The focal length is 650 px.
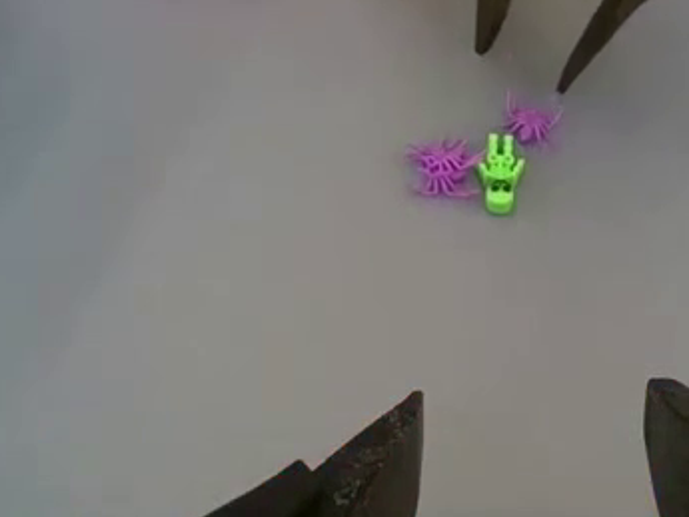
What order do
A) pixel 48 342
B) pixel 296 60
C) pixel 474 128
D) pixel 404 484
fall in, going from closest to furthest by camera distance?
pixel 404 484, pixel 48 342, pixel 474 128, pixel 296 60

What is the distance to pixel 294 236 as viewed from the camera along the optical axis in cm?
26.4

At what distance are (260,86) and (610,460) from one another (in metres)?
0.21

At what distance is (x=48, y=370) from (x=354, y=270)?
0.11 metres

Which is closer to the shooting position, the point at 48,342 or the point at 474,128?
the point at 48,342

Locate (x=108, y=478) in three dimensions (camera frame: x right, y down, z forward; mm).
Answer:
(-78, 74, 229)

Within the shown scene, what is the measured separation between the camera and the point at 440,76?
29.5 cm

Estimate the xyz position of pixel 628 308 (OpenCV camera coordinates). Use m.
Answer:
(0.111, 0.019, 0.240)

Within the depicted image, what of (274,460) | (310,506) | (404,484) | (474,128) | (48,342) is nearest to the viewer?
(310,506)

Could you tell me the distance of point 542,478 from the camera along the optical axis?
0.21 metres

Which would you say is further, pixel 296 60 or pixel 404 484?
pixel 296 60

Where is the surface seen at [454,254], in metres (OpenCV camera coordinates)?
(0.044, -0.002, 0.256)

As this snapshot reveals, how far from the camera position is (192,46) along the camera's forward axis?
12.18 inches

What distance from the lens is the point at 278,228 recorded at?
0.27 m

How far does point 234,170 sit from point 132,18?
96 millimetres

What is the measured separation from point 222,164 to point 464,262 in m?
0.11

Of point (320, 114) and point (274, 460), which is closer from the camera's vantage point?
point (274, 460)

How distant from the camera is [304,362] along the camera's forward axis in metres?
0.24

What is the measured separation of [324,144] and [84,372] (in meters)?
0.13

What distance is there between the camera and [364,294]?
0.25 meters

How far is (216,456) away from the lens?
229 mm

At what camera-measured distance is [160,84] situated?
0.30 metres

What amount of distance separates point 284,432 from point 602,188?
162 millimetres
